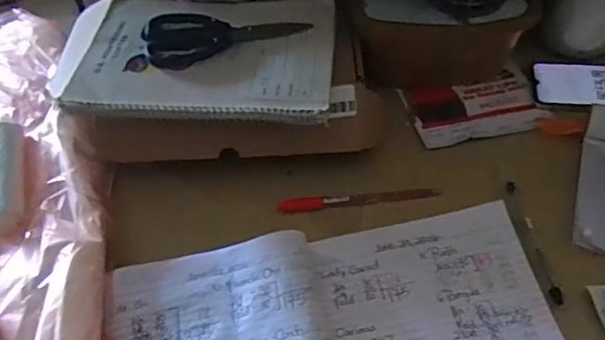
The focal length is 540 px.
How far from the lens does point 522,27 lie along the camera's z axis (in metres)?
0.56

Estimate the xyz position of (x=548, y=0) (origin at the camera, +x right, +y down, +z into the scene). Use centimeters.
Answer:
(27.2, -18.6, 60.0)

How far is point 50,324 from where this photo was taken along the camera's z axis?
0.42 metres

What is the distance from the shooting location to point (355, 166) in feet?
1.80

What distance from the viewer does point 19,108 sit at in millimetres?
587

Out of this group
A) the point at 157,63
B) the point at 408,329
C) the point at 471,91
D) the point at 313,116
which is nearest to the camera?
the point at 408,329

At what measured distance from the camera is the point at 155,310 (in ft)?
1.44

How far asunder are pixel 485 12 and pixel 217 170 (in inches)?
12.23

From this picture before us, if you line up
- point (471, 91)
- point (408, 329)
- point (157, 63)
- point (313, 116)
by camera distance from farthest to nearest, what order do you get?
1. point (471, 91)
2. point (157, 63)
3. point (313, 116)
4. point (408, 329)

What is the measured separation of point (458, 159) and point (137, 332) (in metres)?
0.34

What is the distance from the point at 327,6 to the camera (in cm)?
59.4

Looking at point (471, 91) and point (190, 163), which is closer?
point (190, 163)

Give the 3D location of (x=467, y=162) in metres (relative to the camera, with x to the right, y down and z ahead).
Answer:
(0.165, -0.006, 0.534)

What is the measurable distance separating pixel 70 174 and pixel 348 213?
0.851ft

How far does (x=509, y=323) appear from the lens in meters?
0.42

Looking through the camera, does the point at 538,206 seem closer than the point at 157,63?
Yes

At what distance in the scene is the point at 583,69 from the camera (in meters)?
0.60

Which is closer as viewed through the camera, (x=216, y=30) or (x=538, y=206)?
(x=538, y=206)

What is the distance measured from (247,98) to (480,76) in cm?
27.5

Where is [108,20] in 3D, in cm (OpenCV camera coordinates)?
(-20.3, -15.6, 59.4)

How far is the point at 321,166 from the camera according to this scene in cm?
54.8

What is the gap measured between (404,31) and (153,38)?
0.847 ft

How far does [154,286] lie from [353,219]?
186 mm
